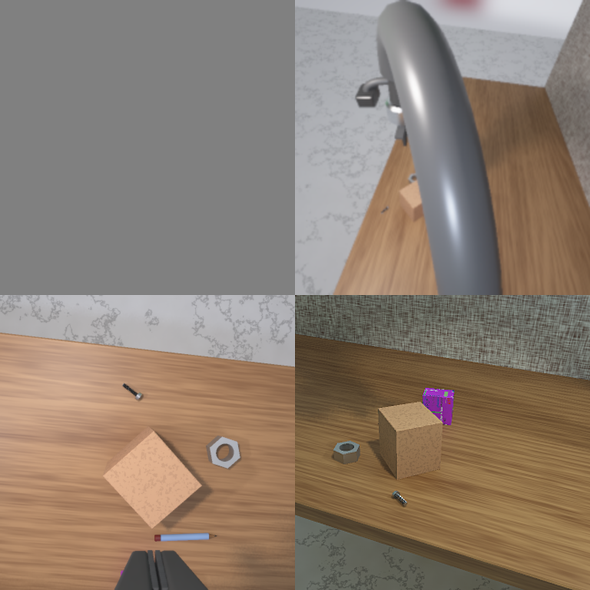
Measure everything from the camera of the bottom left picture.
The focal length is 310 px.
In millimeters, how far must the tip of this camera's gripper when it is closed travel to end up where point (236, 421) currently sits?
350

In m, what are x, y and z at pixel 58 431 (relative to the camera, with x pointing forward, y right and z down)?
(0.426, -0.122, -0.014)

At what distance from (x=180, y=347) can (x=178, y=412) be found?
84.2 cm

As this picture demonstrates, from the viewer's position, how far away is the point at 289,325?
122.8 cm

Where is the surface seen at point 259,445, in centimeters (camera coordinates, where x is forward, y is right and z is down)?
(44.9, 16.0, 0.4)

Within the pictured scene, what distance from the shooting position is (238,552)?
0.47 m

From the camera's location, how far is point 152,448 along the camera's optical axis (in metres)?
0.35

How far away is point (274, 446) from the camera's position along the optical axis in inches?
17.74

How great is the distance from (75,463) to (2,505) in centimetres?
11.8

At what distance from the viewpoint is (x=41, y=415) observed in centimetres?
42.1

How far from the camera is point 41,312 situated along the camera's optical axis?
1154 millimetres

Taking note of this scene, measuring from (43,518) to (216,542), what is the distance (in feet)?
0.83

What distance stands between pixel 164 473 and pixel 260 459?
0.17 m

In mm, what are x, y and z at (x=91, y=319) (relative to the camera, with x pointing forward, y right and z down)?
(1170, -210, -465)

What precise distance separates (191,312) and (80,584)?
1058 mm

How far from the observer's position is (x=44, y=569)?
1.464ft

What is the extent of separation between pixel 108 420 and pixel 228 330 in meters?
0.95

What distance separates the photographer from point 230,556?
465mm

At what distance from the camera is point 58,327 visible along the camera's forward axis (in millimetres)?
1165
